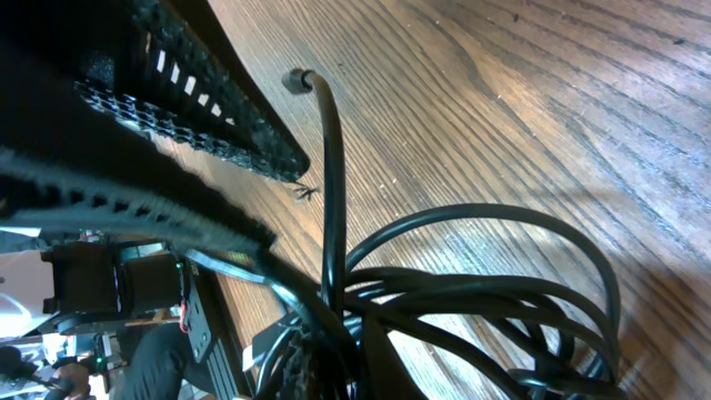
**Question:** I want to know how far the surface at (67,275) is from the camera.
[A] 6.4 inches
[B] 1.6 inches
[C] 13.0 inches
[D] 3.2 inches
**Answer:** [C] 13.0 inches

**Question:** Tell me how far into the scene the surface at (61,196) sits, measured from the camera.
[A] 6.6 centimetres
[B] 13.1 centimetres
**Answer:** [A] 6.6 centimetres

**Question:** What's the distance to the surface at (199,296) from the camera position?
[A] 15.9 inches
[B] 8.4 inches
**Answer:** [A] 15.9 inches

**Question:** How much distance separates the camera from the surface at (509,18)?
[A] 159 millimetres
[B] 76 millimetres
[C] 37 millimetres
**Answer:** [A] 159 millimetres

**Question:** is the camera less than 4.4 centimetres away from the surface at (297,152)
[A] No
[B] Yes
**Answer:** [A] No

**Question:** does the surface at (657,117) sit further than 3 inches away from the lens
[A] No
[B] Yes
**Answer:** [B] Yes

